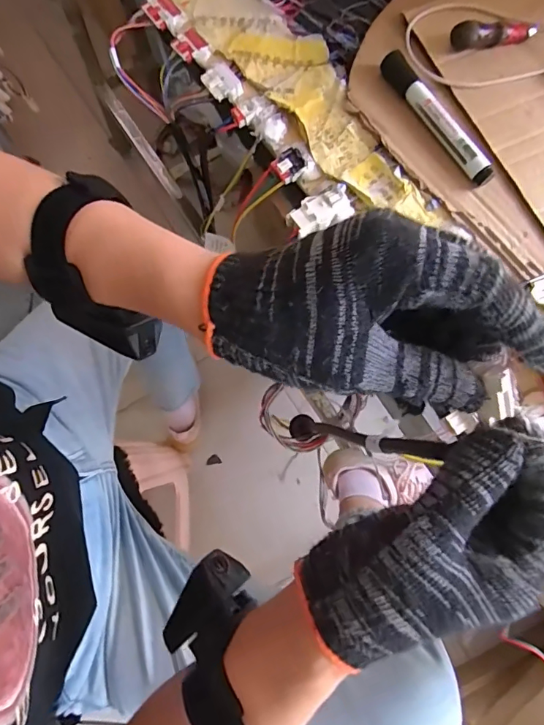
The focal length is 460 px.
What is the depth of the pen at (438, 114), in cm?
36.9
